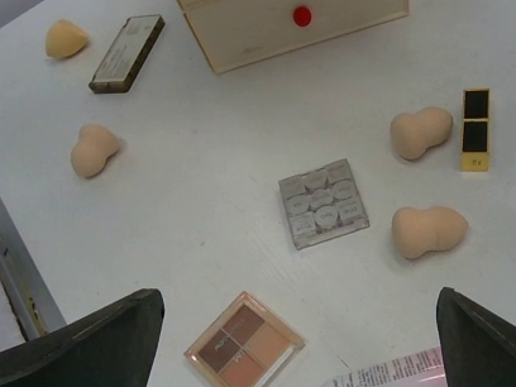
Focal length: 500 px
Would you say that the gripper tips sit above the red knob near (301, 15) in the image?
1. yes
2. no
2. no
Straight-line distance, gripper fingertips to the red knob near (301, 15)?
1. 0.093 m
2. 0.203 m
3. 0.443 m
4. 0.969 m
3. 0.443 m
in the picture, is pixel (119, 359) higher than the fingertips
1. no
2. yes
1. no
